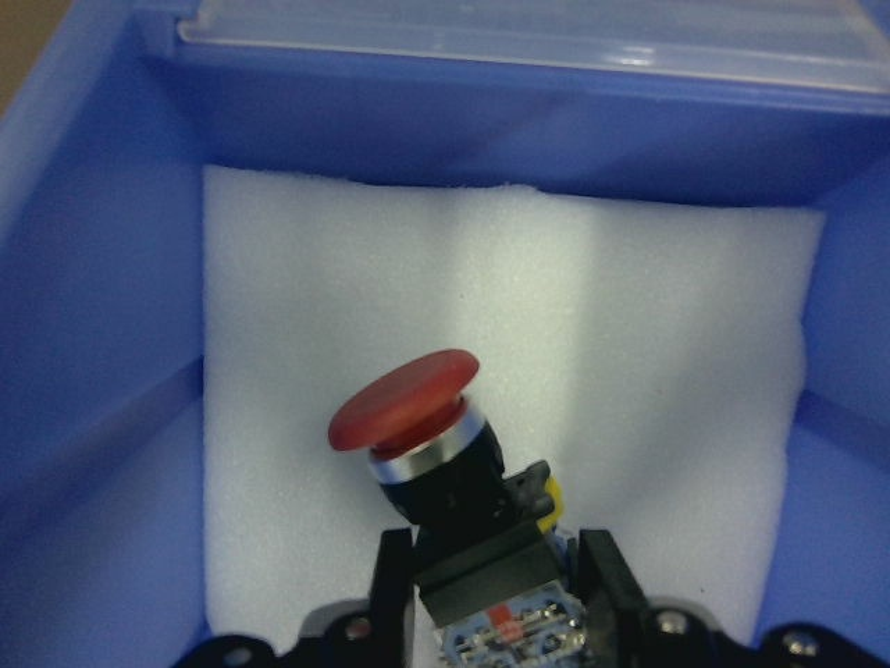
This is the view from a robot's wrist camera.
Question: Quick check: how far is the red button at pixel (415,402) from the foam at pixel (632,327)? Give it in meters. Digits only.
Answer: 0.074

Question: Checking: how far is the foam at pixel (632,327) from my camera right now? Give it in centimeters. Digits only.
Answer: 18.5

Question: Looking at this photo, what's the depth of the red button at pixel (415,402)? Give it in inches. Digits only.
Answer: 5.8

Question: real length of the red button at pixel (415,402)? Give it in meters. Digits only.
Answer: 0.038

